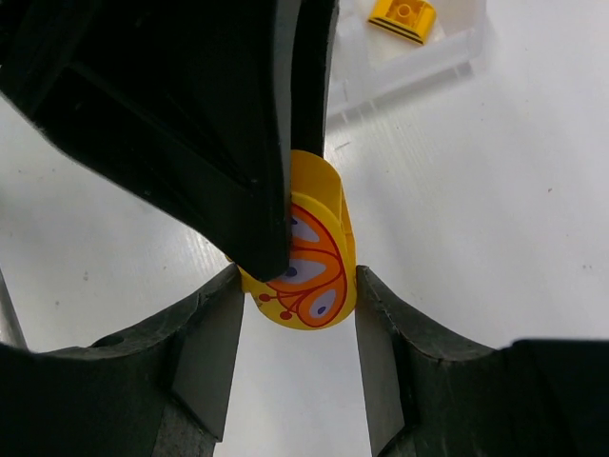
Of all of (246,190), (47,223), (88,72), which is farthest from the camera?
(47,223)

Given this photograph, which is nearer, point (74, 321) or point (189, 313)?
point (189, 313)

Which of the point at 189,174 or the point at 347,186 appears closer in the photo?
the point at 189,174

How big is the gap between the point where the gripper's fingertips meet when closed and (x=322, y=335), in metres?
0.236

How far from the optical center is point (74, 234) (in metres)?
0.384

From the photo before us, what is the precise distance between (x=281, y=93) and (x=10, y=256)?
0.435 metres

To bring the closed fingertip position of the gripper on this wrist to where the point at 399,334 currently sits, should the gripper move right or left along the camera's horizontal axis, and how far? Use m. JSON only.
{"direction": "right", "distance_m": 0.024}

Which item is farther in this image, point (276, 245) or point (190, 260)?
point (190, 260)

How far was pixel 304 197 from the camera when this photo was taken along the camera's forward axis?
115 millimetres

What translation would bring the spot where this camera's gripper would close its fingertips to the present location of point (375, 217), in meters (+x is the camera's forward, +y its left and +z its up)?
(0.222, -0.068, 0.027)

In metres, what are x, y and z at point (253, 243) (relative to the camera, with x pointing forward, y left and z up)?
(0.113, 0.018, -0.005)

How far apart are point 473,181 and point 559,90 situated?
126 millimetres

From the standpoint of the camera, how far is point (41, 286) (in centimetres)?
38.3

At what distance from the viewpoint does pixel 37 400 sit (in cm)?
4.3

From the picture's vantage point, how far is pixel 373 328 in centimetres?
9.8

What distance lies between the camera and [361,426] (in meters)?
0.360

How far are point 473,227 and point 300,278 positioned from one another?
286mm

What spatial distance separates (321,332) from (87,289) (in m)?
0.244

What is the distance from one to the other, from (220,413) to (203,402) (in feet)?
0.063

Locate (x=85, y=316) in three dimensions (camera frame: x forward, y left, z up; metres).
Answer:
(0.379, 0.232, -0.092)

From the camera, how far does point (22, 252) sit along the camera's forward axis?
0.386m

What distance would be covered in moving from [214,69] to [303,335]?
31.9cm

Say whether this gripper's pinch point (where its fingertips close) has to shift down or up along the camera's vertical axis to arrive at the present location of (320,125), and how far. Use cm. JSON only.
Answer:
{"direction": "up", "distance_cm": 5.3}

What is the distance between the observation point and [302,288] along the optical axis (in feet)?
0.442

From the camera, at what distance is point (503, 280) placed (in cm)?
36.2

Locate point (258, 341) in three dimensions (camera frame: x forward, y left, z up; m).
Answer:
(0.369, 0.053, -0.114)

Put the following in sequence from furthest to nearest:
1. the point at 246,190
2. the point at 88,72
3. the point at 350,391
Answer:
the point at 350,391
the point at 246,190
the point at 88,72
